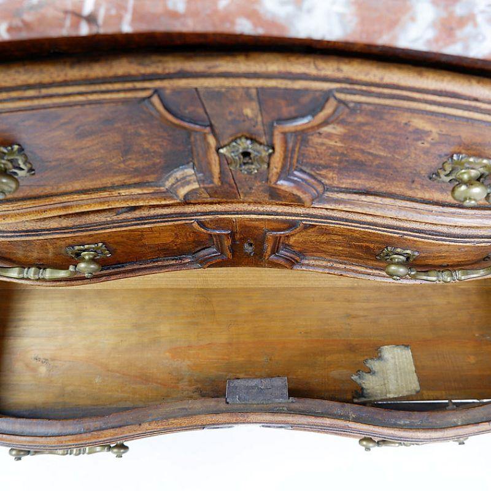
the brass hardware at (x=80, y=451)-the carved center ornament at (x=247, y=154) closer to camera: the carved center ornament
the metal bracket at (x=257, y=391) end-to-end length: 3 inches
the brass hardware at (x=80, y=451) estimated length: 6 inches
